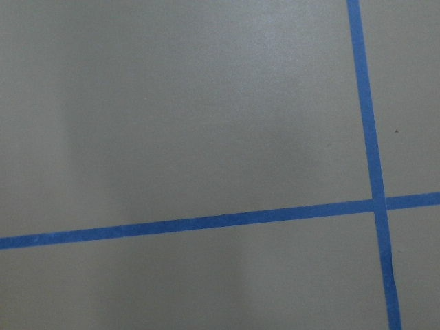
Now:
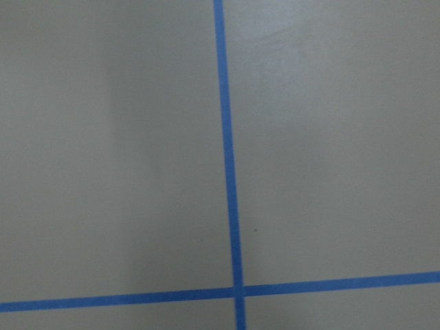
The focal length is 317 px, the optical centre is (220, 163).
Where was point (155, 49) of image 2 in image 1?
out of view
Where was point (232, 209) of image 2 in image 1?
[366, 107]
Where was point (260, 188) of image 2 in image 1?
[399, 81]
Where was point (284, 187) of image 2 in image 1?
[429, 79]
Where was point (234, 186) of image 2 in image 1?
[368, 80]
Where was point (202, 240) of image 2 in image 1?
[331, 147]
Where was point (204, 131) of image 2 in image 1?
[326, 17]
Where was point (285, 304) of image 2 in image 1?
[437, 216]
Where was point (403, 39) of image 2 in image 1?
out of view
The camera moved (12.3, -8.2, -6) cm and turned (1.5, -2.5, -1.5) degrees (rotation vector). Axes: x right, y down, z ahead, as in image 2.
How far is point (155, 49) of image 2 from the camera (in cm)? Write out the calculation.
Match in image 1: out of view, so can't triangulate
Depth ≈ 34.4 cm
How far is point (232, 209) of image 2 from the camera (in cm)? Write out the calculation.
Match in image 1: (366, 107)
Lens distortion: small
With the camera's turn undone = (366, 107) rotated by (-1.5, 2.5, 1.5) degrees = (384, 118)
Shift in x = 384 − 232 = 152 px
Pixels from centre = 384 − 220 = 164 px
Depth = (focal length × move right − pixels from centre × move ahead) / shift = (317 × 12.3 − 164 × (-6)) / 152 = (3899.1 − (-984)) / 152 = 4883.1 / 152 = 32.1 cm
